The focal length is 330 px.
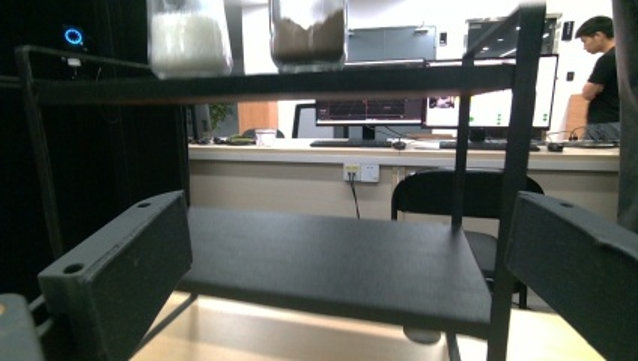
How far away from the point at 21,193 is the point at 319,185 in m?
1.15

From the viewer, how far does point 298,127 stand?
2.42m

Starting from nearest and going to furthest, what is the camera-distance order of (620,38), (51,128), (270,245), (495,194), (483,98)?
(270,245), (495,194), (620,38), (51,128), (483,98)

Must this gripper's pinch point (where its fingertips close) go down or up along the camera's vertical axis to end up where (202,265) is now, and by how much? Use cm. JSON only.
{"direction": "down", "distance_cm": 7.1}

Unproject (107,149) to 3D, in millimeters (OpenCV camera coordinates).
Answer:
(-949, -137, 1471)

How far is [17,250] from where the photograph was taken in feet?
3.72

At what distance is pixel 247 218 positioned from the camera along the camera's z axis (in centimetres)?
41.5

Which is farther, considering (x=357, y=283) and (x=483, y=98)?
(x=483, y=98)

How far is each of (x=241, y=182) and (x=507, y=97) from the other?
1374mm

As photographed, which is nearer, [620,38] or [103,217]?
[620,38]

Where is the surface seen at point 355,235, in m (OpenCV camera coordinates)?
(0.041, 0.060, 0.357)

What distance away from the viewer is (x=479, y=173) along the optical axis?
84.8 cm

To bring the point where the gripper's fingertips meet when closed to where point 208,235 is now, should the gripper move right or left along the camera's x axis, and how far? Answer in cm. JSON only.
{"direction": "left", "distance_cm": 13.0}

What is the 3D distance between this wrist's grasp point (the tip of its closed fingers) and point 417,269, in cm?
20.2

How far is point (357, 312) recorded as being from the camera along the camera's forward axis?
9.24 inches

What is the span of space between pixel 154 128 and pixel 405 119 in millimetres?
1233

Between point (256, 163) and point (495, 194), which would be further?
point (256, 163)

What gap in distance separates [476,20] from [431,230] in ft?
11.11

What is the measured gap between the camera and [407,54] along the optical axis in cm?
324.1

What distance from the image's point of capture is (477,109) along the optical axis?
1616mm

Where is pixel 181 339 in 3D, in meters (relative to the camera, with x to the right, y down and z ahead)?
(-0.179, 0.209, 0.428)

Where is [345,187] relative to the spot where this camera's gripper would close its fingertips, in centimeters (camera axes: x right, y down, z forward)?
(12.2, 2.8, 145.8)

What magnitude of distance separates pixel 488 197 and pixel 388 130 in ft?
3.78

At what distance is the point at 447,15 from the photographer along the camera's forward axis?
312.1cm

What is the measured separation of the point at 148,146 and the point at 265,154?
0.52 metres

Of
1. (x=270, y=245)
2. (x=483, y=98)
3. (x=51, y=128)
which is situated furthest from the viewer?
(x=483, y=98)

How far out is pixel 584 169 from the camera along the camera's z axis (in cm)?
128.0
